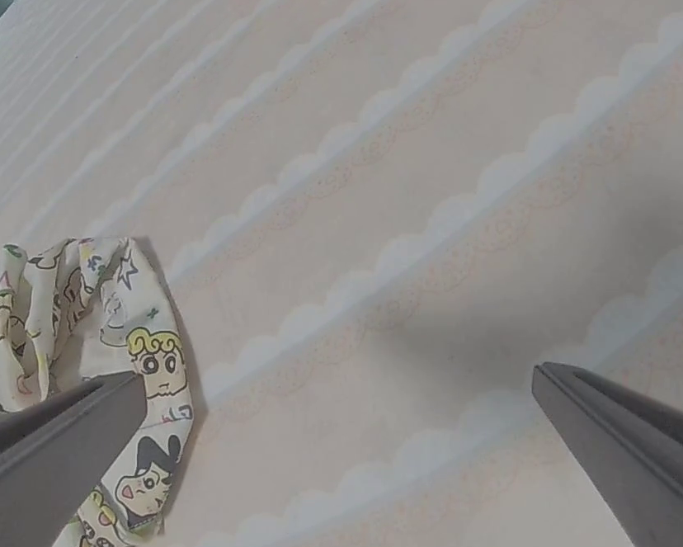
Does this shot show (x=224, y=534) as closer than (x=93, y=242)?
Yes

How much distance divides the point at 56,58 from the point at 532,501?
2.234 ft

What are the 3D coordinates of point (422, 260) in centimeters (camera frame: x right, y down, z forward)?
(3.5, -0.5, 18.7)

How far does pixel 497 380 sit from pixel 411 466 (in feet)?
0.16

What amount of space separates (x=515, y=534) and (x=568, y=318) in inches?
3.25

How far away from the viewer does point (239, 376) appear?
0.701ft

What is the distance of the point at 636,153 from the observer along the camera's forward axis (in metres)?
0.15

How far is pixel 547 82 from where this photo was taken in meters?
0.18

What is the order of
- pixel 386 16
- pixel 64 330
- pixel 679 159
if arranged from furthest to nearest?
pixel 64 330
pixel 386 16
pixel 679 159

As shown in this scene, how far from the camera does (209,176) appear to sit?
259 millimetres

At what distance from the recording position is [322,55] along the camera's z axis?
0.24 m

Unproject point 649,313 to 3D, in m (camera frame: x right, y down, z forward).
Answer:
(0.113, 0.020, 0.142)

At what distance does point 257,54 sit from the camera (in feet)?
0.88

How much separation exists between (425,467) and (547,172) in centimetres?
12.9

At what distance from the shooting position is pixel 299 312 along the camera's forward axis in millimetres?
208

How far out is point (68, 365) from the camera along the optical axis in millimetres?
246

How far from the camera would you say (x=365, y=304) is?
0.19 meters

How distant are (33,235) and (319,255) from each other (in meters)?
0.31

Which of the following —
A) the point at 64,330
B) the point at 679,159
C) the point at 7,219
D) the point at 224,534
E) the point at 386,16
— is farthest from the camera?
the point at 7,219

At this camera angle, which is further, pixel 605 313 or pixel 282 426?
pixel 282 426

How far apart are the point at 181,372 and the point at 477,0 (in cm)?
26.3

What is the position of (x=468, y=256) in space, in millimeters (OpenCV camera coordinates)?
(53, -6, 178)

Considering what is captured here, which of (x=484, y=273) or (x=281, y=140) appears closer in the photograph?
(x=484, y=273)
